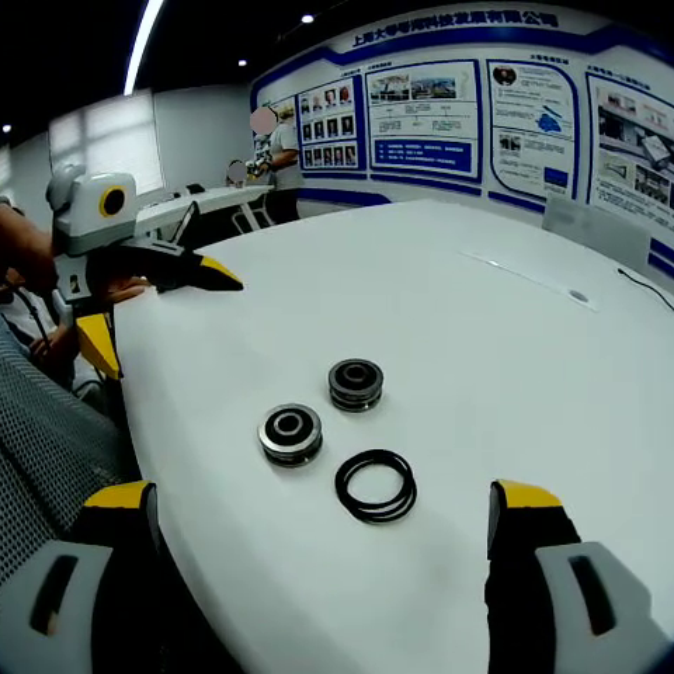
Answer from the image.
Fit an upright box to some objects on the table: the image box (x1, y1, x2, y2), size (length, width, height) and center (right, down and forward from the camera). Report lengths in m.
metal bearing: [258, 403, 323, 468]; [0.038, 0.036, 0.021]; [-0.029, 0.064, 0.183] m
metal bearing: [329, 358, 383, 411]; [0.037, 0.037, 0.021]; [0.015, 0.037, 0.221] m

